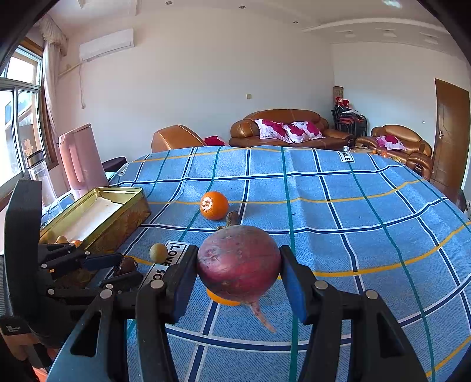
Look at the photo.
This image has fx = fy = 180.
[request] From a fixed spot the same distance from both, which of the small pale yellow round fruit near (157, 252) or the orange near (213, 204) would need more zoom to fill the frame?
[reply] The small pale yellow round fruit.
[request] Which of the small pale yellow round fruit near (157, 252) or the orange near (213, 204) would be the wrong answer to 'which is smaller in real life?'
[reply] The orange.
